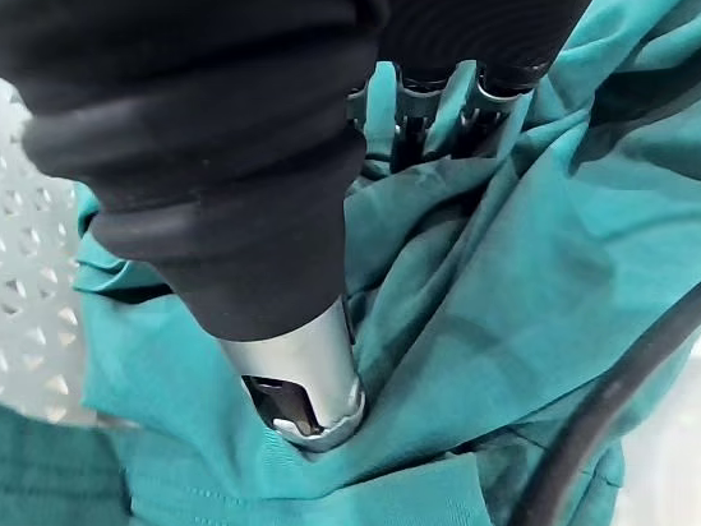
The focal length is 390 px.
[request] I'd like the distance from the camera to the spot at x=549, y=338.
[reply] Approx. 9.5cm
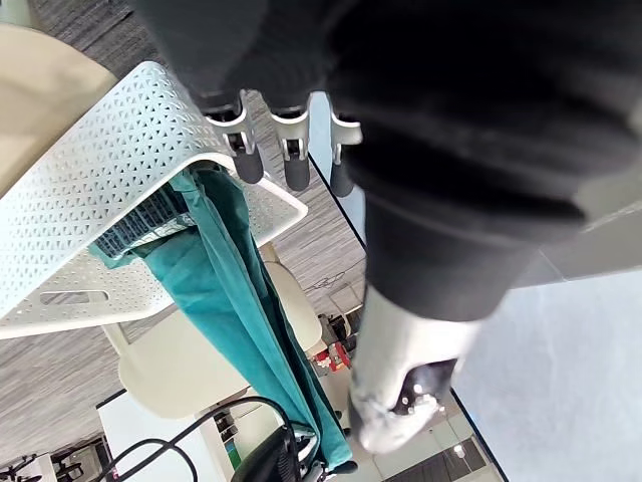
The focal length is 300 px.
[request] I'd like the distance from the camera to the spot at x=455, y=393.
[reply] Approx. 44.8cm
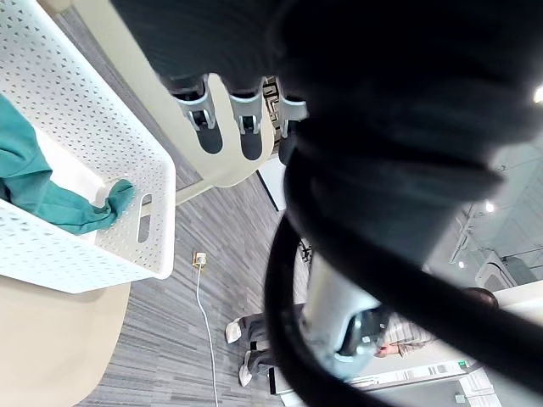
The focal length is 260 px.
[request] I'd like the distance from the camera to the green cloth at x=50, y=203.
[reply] Approx. 32.9cm
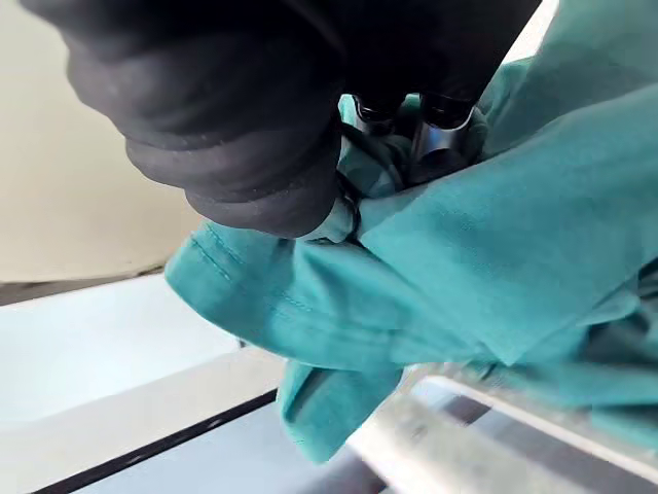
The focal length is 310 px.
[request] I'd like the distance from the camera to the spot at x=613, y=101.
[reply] Approx. 6.8cm
